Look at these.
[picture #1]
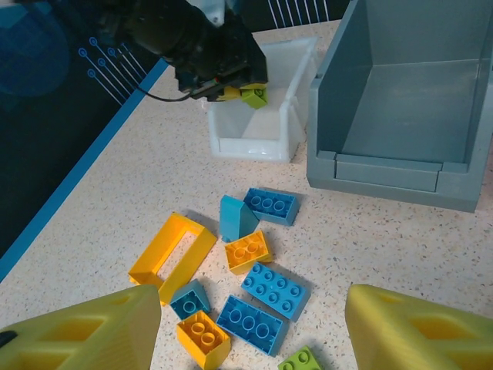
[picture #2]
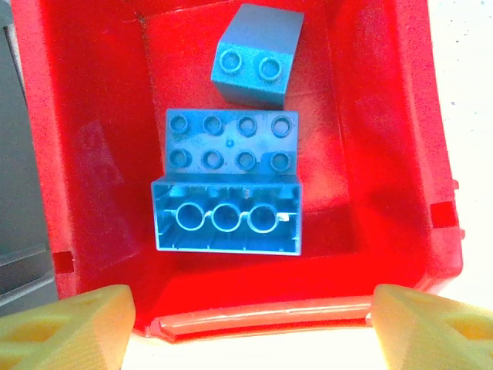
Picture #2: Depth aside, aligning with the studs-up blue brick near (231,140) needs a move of 9 mm to the left and 31 mm up.
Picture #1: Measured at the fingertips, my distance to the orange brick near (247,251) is 247 mm.
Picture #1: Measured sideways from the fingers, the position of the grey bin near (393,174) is 132 mm to the right.
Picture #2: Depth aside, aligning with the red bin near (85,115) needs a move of 58 mm to the left and 49 mm up.
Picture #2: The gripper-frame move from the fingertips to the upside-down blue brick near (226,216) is 11 mm to the left, 2 mm up and 45 mm forward.
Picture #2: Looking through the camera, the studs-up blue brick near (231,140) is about 139 mm away.
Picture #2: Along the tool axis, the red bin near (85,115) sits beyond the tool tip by 36 mm.
